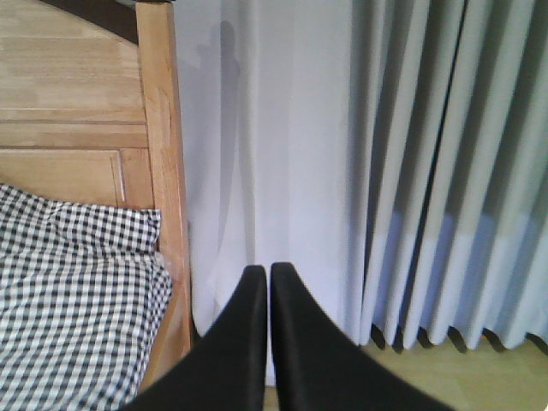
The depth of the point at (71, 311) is 749 mm.
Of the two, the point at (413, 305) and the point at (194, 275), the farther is the point at (413, 305).
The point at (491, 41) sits 1078 mm from the camera.
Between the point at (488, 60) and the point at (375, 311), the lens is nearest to the point at (488, 60).
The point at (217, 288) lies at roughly 1106 mm from the camera.
